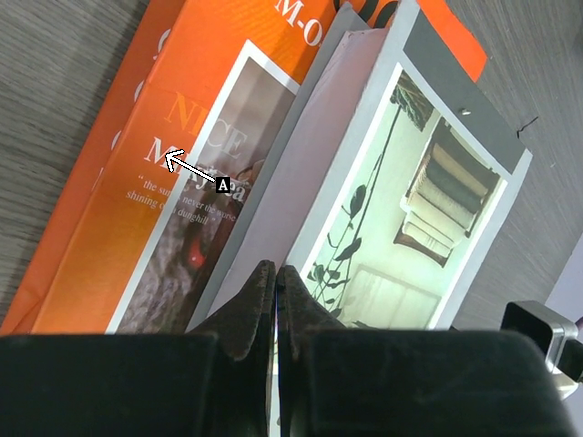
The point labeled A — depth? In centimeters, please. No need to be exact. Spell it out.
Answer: Fourteen centimetres.
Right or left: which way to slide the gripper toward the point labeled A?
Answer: Left.
